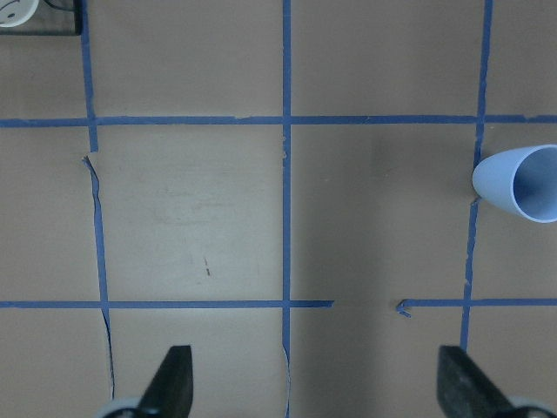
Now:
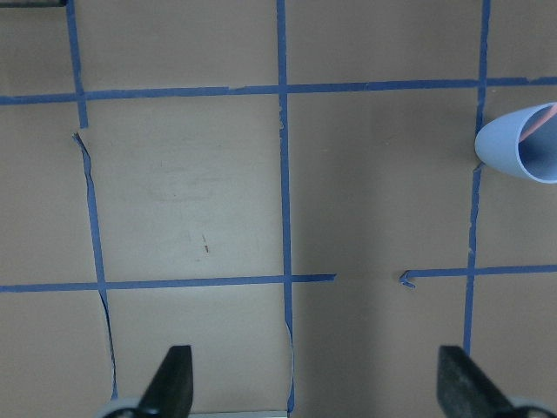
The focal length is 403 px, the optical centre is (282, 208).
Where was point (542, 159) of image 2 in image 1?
[537, 198]
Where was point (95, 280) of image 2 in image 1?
[98, 299]
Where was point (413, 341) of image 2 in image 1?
[409, 369]
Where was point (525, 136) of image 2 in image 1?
[520, 174]
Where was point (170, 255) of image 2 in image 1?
[172, 277]
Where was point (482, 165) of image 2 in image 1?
[479, 199]
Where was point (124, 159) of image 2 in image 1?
[131, 183]
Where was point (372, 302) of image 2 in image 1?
[369, 329]
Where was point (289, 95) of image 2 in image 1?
[292, 126]
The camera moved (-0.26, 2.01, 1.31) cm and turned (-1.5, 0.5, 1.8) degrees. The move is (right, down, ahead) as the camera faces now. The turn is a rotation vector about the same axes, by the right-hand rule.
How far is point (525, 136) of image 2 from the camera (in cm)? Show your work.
Match in image 1: (520, 174)
Lens distortion: small
Corrected for the turn = (520, 174) rotated by (1.5, -0.5, -1.8) degrees = (515, 156)
Disparity in y = 156 − 136 = 20 px
Pixels from centre = 156 − 208 = -52 px
Depth = (focal length × move down − pixels from centre × move ahead) / disparity = (403 × 2.01 − (-52) × 1.31) / 20 = (810.03 − (-68.12)) / 20 = 878.15 / 20 = 43.9 cm
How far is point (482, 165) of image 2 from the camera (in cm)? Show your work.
Match in image 1: (479, 199)
Lens distortion: small
Corrected for the turn = (479, 199) rotated by (1.5, -0.5, -1.8) degrees = (474, 182)
Disparity in y = 182 − 165 = 17 px
Pixels from centre = 182 − 208 = -26 px
Depth = (focal length × move down − pixels from centre × move ahead) / disparity = (403 × 2.01 − (-26) × 1.31) / 17 = (810.03 − (-34.06)) / 17 = 844.09 / 17 = 49.7 cm
